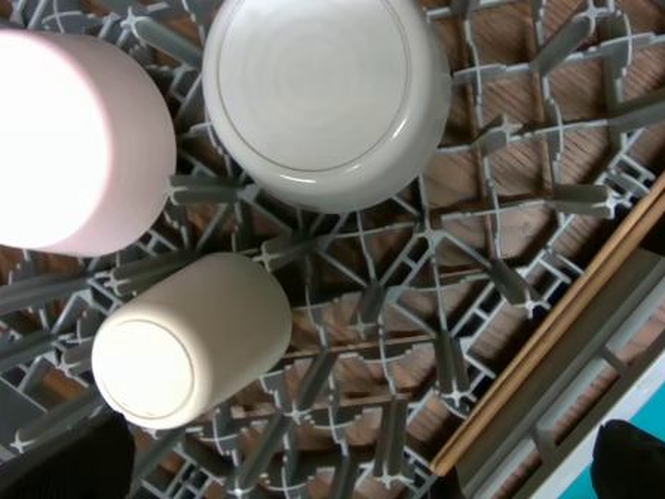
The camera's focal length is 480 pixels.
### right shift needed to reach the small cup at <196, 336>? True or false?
False.

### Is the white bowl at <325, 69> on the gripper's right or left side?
Left, as far as I can tell.

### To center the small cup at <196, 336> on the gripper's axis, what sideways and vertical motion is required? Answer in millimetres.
It's 70 mm left and 42 mm down in the gripper's frame.

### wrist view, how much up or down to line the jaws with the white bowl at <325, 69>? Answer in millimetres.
It's 59 mm up.

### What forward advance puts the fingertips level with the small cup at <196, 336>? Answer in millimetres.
Still 98 mm.

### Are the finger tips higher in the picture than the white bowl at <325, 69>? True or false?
False.

